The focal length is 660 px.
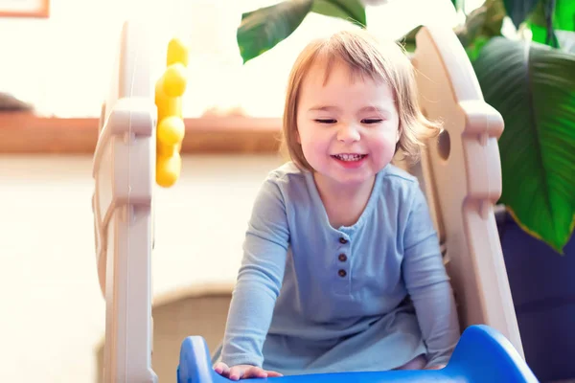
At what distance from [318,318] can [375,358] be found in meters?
0.09

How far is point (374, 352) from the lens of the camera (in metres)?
0.73

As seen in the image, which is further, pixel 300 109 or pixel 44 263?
pixel 44 263

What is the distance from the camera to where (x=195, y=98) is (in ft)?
4.10

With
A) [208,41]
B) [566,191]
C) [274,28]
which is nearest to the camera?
[566,191]

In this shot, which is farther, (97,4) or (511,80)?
(97,4)

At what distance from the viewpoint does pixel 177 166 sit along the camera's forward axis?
79cm

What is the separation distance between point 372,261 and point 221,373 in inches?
8.8

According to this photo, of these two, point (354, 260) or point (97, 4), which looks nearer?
point (354, 260)

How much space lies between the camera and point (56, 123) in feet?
3.70

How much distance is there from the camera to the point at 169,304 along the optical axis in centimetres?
117

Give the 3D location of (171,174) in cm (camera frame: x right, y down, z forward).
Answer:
(-14, -2, 78)

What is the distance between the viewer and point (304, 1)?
1.08 meters

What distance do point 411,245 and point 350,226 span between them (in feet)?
0.26

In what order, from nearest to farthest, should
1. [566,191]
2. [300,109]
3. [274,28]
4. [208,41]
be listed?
[300,109] → [566,191] → [274,28] → [208,41]

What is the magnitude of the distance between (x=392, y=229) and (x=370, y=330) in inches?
4.8

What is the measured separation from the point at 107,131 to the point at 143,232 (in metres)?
0.10

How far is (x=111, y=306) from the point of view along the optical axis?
64 cm

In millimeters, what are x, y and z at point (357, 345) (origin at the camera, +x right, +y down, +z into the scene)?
(81, 177, 754)

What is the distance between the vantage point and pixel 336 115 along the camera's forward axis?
27.4 inches

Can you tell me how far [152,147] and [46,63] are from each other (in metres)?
0.67

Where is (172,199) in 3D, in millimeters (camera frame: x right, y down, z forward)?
(-207, 15, 1188)

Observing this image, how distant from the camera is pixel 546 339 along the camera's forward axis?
100 cm
